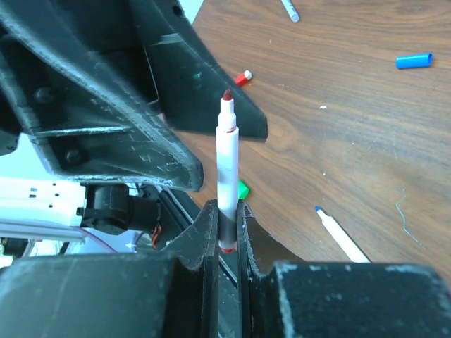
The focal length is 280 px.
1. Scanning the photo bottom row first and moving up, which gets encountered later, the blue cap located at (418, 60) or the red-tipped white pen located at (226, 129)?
the blue cap
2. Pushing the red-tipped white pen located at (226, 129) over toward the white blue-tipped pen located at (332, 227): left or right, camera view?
right
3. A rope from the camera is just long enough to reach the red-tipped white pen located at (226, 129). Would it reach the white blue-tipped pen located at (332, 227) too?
no
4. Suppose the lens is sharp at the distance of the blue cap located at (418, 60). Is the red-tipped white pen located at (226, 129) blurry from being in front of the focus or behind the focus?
in front of the focus
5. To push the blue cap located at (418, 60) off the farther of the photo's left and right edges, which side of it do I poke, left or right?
right
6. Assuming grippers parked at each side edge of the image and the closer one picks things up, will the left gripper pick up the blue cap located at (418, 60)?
no
